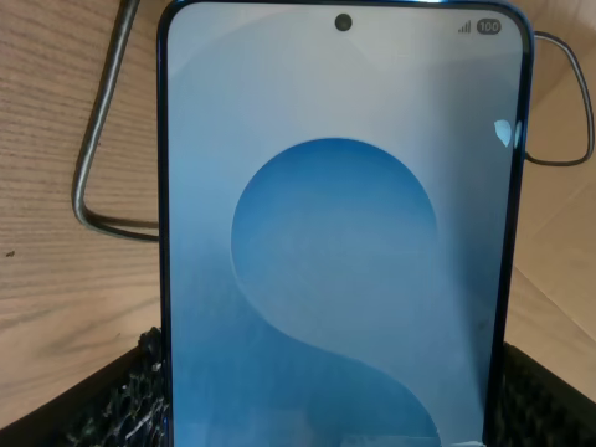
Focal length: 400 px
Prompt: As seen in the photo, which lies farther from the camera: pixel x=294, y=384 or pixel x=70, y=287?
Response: Pixel x=70, y=287

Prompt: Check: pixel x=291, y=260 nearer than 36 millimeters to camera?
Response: No

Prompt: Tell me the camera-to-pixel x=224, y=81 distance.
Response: 82 millimeters

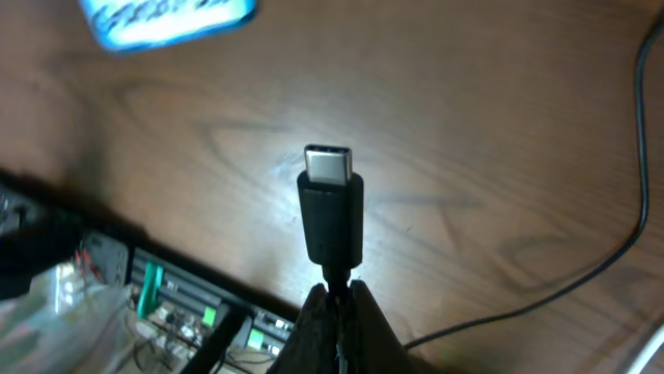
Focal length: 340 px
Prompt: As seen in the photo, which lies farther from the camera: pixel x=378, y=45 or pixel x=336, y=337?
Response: Pixel x=378, y=45

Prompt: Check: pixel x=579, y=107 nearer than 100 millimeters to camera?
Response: No

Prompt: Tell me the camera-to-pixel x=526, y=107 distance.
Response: 281 millimeters

